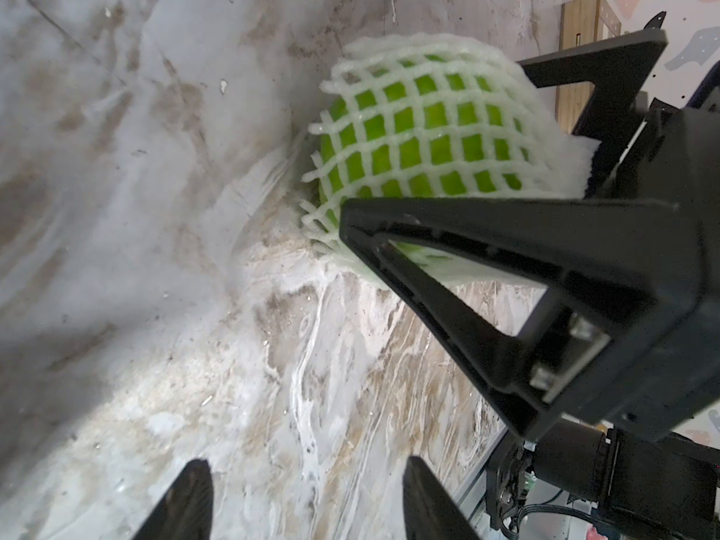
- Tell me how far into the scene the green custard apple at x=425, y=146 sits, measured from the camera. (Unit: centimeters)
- The camera is 12.7 centimeters from the green custard apple at x=425, y=146.
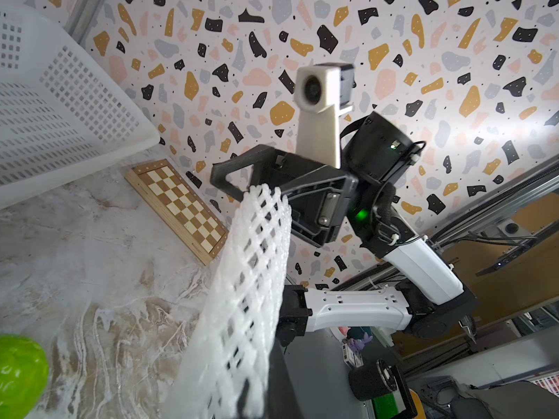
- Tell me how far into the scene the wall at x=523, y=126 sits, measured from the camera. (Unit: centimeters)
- The camera is 59.7 centimeters from the wall at x=523, y=126.
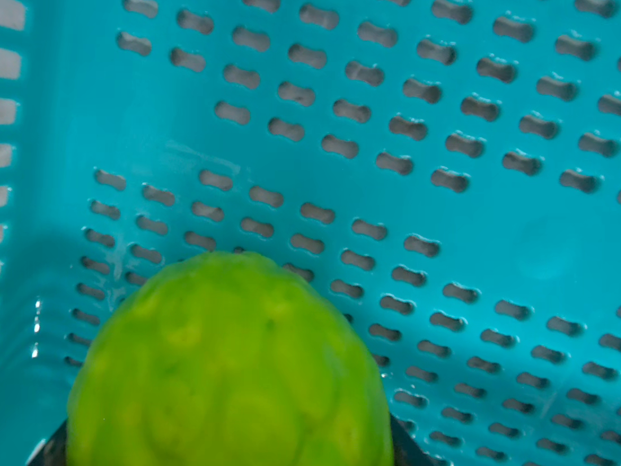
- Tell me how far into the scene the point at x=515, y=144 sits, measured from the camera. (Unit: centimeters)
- The camera is 10.6 centimeters from the point at x=515, y=144.
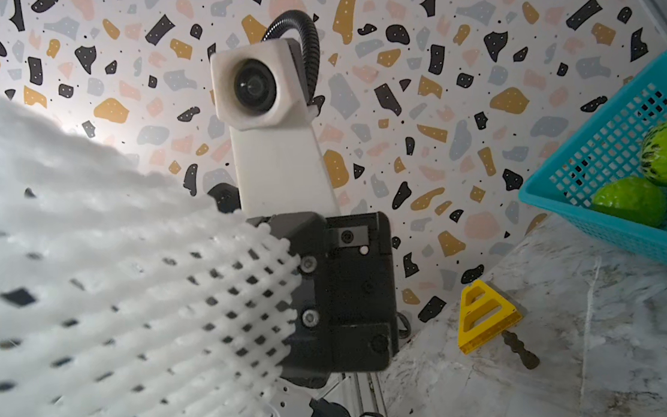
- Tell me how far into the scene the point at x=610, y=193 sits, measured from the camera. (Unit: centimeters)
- The camera is 51.2 centimeters from the point at x=610, y=193.
